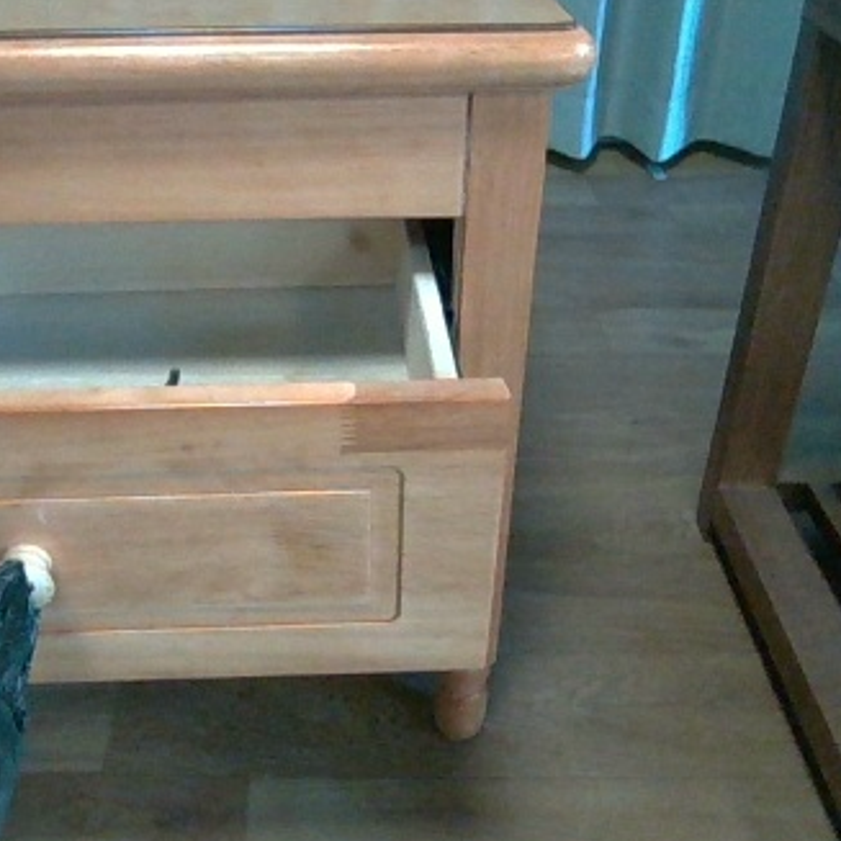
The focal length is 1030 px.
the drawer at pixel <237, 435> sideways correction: left by 5.0 cm
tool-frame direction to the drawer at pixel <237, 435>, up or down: down
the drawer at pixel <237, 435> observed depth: 37.2 cm
